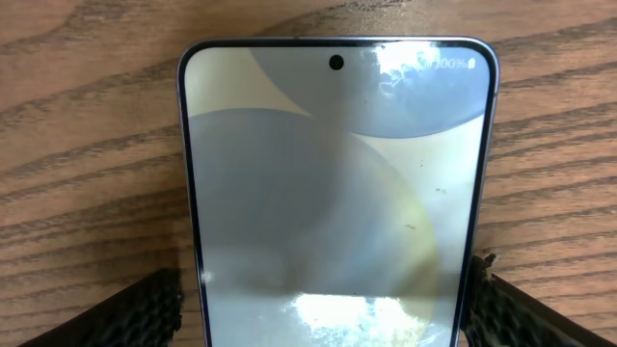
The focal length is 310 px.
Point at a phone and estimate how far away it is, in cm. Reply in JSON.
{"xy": [337, 124], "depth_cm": 7.5}
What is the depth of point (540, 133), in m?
0.085
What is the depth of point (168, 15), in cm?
7.7
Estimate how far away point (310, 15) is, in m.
0.077
